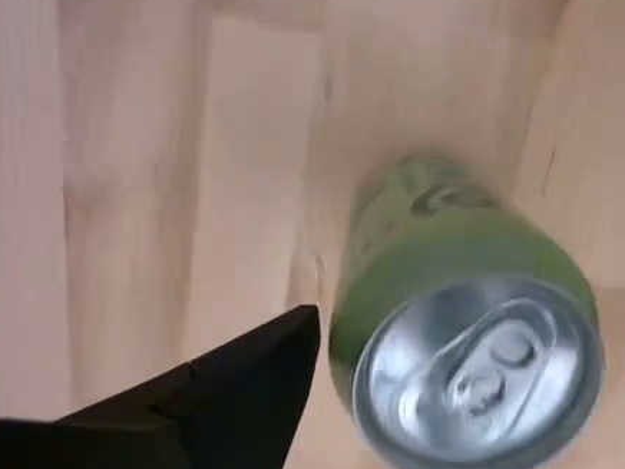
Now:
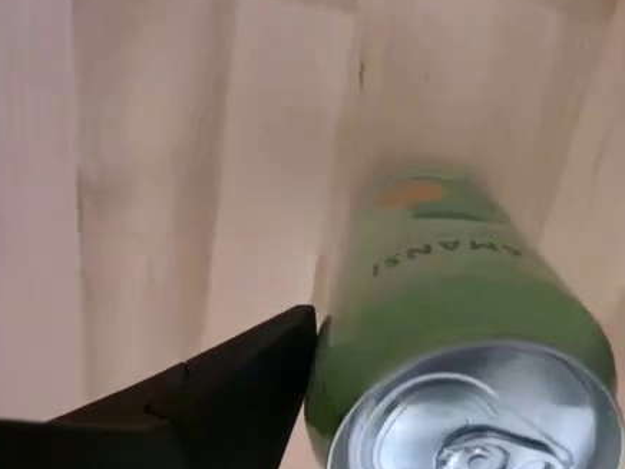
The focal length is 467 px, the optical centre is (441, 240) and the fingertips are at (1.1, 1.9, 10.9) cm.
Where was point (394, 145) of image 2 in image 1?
[365, 143]
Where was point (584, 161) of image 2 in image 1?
[538, 162]
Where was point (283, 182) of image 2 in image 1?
[259, 184]
